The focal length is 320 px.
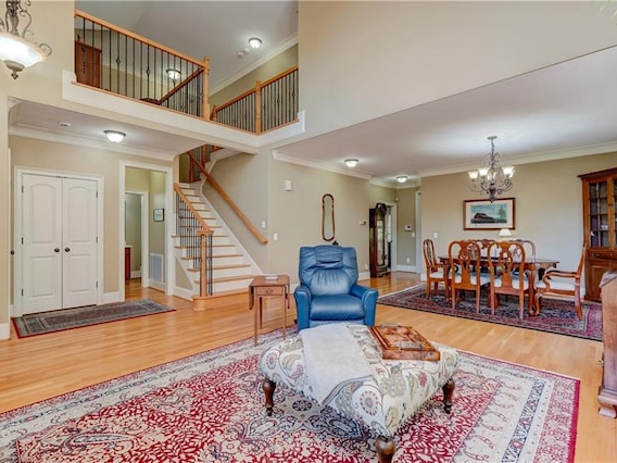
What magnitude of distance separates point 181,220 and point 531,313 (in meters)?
5.78

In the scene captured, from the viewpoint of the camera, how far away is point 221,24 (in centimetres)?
631

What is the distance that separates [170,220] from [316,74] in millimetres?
3626

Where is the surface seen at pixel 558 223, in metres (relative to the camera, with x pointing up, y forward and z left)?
(0.15, 6.02, -4.64)

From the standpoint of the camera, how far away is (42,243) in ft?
15.1

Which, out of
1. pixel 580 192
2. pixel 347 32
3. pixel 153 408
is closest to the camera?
pixel 153 408

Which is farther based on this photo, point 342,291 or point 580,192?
point 580,192

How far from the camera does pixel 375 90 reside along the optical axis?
420cm

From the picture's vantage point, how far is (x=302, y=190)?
646 centimetres

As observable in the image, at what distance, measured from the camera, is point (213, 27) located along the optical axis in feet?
21.0

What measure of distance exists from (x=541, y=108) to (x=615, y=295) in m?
2.75

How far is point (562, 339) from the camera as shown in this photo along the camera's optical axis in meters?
3.50

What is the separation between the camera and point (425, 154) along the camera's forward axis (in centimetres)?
620

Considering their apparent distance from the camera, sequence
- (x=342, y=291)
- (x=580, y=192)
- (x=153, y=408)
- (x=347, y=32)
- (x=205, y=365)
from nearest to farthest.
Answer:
(x=153, y=408)
(x=205, y=365)
(x=342, y=291)
(x=347, y=32)
(x=580, y=192)

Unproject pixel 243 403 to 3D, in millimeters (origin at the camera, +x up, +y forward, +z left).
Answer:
(-1174, 2148, 443)

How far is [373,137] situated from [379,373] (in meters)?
4.09

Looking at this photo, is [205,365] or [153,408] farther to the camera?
[205,365]

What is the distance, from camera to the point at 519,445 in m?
1.78

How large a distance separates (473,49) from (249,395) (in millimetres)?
3927

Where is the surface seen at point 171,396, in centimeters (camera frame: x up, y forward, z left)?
(-118, 224, 99)

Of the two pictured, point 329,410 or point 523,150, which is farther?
point 523,150

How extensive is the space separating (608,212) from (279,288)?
5450mm

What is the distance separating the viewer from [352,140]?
5.19m
